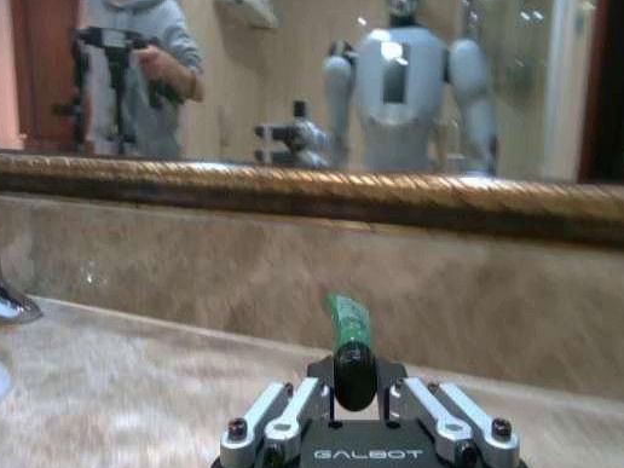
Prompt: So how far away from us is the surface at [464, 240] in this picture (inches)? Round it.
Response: Roughly 17 in from the viewpoint.

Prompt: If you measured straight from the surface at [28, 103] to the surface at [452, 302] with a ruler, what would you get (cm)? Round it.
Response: About 244 cm apart.

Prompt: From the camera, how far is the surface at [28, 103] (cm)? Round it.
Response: It's roughly 216 cm from the lens.

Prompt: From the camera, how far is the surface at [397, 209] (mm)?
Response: The depth is 457 mm.

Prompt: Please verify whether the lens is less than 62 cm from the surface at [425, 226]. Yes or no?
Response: yes

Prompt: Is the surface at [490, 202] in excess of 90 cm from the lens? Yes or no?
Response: no

